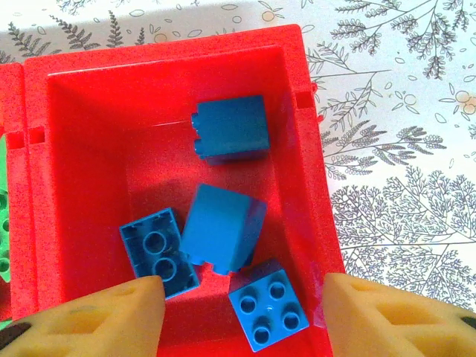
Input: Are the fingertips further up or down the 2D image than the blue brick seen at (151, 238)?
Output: In the 2D image, the fingertips appear further down.
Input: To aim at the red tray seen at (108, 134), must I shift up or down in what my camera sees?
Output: Up, in the camera frame.
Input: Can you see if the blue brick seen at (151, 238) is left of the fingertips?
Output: Yes
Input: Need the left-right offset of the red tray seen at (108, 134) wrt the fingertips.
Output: Close to 78 mm to the left.
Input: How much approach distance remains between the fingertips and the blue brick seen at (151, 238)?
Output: Approx. 66 mm.
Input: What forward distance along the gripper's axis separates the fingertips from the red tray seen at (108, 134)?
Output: Around 97 mm to go.
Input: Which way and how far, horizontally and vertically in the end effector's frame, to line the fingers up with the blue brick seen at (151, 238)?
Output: Go 51 mm to the left and 29 mm down.
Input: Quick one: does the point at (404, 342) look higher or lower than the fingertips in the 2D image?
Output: The point at (404, 342) is lower in the 2D image.
